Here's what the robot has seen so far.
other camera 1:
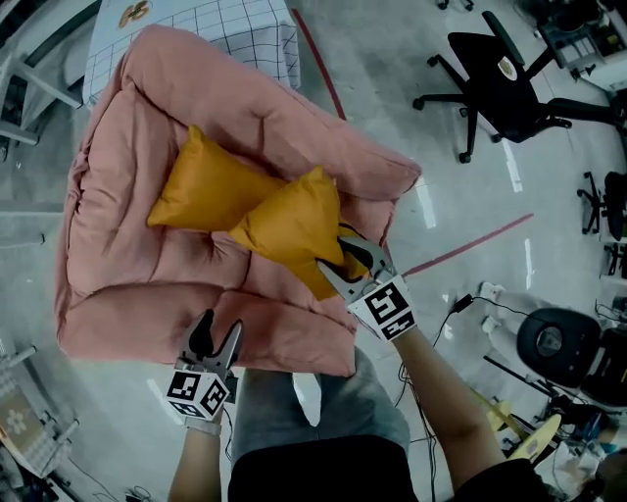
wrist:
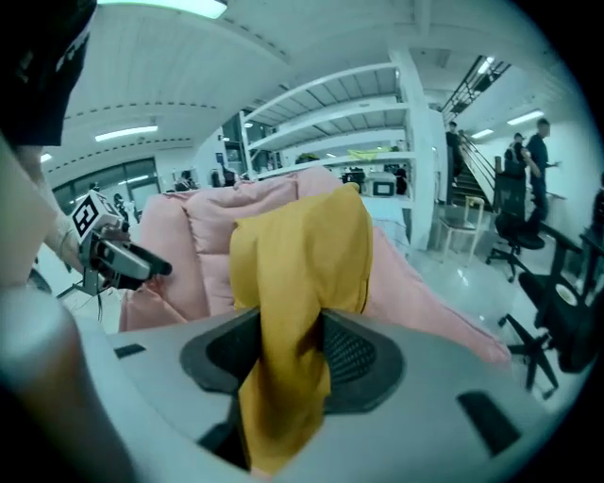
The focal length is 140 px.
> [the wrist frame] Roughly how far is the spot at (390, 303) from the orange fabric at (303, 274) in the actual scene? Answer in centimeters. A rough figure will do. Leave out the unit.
24
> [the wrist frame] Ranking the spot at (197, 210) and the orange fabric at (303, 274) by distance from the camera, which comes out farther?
spot at (197, 210)
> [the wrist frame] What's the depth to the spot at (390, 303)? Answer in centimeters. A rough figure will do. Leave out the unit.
24
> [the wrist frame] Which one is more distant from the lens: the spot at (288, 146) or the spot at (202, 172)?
spot at (202, 172)
